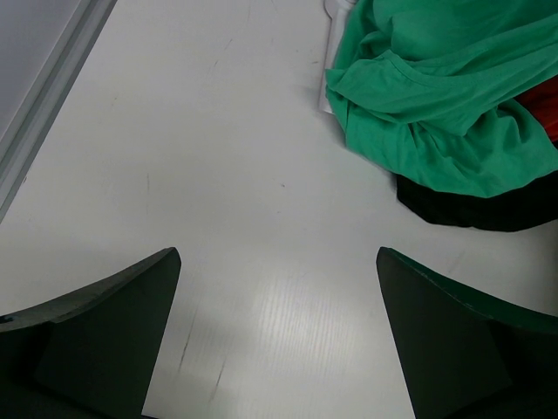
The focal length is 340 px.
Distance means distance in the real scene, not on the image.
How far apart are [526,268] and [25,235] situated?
0.590m

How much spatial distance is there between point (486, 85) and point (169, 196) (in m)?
0.335

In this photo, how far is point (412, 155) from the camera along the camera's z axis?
0.410 m

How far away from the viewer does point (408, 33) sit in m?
0.345

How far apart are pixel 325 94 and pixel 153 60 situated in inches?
8.37

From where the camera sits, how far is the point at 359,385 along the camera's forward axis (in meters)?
0.368

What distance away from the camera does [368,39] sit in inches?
15.80

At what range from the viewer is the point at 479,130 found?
0.389 m

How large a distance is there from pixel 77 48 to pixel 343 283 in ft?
1.380

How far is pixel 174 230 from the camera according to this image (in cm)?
36.9

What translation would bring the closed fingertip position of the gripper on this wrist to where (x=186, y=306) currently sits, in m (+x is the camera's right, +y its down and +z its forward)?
(-0.096, 0.078, 0.203)

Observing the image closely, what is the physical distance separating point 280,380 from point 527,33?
388 mm

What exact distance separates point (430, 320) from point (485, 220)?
397mm

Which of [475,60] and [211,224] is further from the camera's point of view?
[211,224]

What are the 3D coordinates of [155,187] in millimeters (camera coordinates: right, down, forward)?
(-138, -31, 376)

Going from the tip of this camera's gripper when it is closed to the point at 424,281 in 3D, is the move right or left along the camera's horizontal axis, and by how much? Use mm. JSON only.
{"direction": "right", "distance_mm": 45}

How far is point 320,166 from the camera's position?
42.1 cm

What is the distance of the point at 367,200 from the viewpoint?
42.3 cm

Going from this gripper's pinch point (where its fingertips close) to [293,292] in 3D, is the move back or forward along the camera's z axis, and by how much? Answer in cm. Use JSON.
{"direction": "forward", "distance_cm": 22.8}

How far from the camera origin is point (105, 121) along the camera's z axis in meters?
0.382

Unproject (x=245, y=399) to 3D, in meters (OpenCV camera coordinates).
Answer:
(-0.036, 0.185, 0.342)

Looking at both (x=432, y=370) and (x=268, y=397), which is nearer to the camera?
(x=432, y=370)

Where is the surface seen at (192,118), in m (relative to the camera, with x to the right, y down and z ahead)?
(-0.105, -0.114, 0.404)

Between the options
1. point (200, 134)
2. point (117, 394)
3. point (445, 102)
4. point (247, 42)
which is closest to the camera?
point (117, 394)

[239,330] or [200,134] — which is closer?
[239,330]

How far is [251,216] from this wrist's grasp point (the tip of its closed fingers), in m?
0.242

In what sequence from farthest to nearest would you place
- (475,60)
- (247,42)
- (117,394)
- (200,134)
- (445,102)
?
1. (247,42)
2. (200,134)
3. (445,102)
4. (475,60)
5. (117,394)
